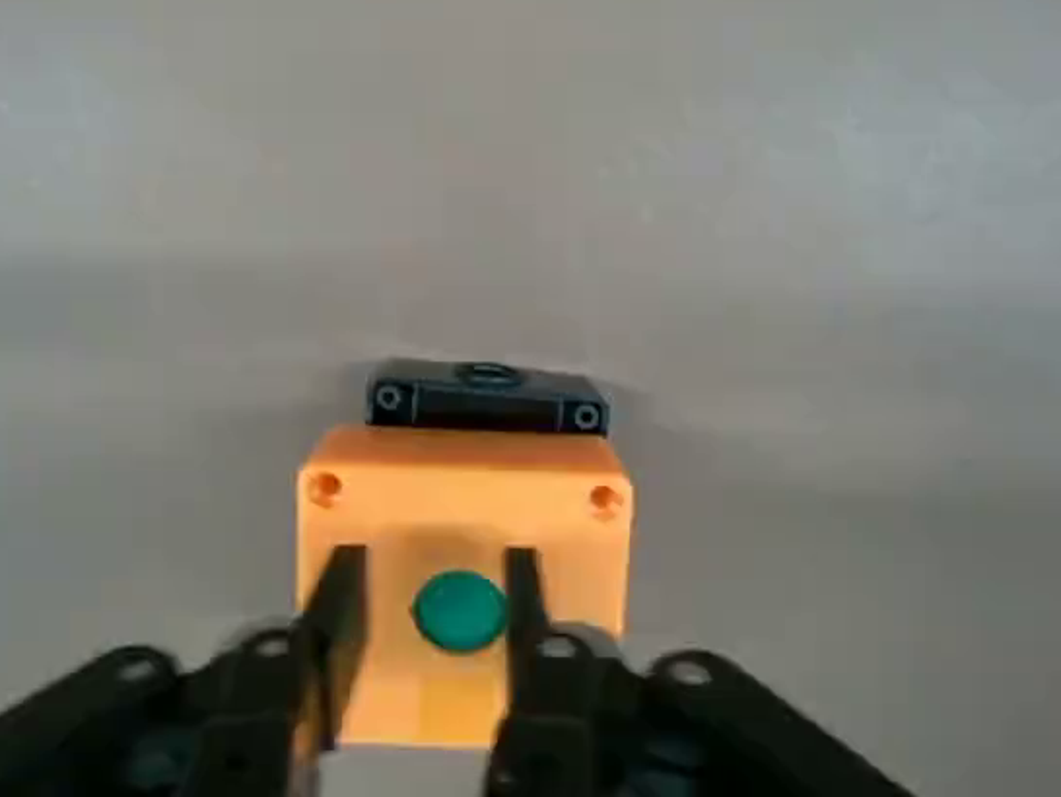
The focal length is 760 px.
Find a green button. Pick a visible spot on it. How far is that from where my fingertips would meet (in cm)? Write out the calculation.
Where the fingertips would meet: at (437, 586), depth ≈ 15.6 cm
Green button: at (459, 607), depth ≈ 17.0 cm
Forward = object depth - fingertip depth = 17.0 - 15.6 = 1.4 cm
Right of the fingertips ≈ 0.4 cm
Down from the fingertips ≈ 1.0 cm
Total distance = sqrt(forward^2 + right^2 + down^2) = sqrt(1.4^2 + 0.4^2 + 1.0^2) = 1.8 cm
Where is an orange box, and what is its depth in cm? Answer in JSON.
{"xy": [438, 500], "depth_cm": 17.1}
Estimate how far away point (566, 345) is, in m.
0.244
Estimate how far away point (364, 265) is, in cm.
24.1
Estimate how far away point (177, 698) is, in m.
0.105
